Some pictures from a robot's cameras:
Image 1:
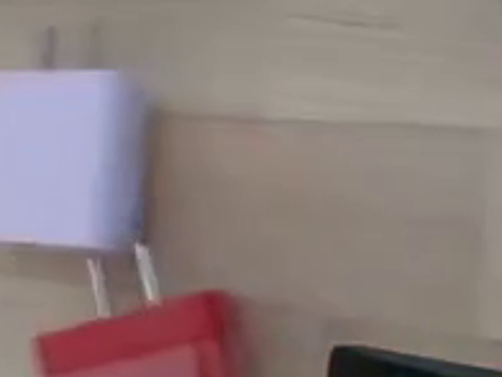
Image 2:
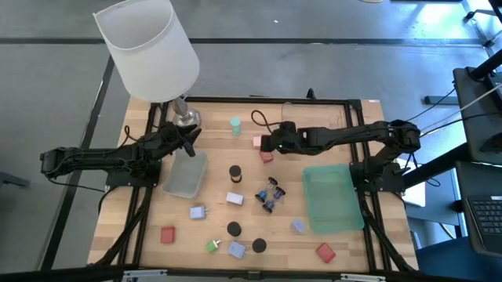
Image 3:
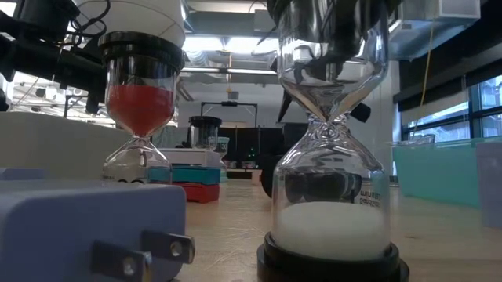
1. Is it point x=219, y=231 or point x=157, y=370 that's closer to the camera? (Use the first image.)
point x=157, y=370
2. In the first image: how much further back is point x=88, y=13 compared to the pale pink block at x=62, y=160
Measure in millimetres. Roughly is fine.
32
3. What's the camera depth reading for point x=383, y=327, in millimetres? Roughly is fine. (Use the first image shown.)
200
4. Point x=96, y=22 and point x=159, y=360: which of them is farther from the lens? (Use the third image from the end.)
point x=96, y=22
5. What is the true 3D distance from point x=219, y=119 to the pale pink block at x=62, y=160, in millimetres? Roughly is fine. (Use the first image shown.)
42
